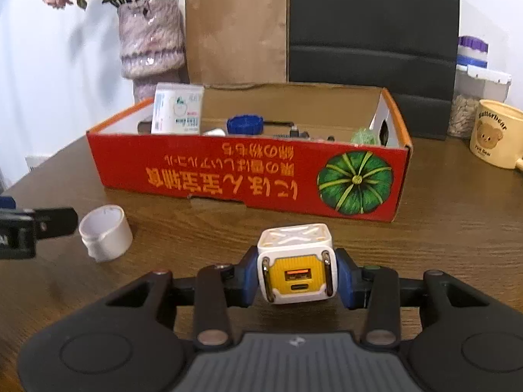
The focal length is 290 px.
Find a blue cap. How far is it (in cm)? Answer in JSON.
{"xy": [240, 124], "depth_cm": 39.7}
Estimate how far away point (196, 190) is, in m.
0.26
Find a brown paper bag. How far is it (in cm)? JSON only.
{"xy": [236, 15], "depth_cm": 41.7}
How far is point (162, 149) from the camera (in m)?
0.24
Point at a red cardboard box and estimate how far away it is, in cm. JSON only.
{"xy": [339, 178], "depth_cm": 22.1}
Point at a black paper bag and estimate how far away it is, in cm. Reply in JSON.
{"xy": [375, 7], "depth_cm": 33.8}
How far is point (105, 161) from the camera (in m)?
0.26
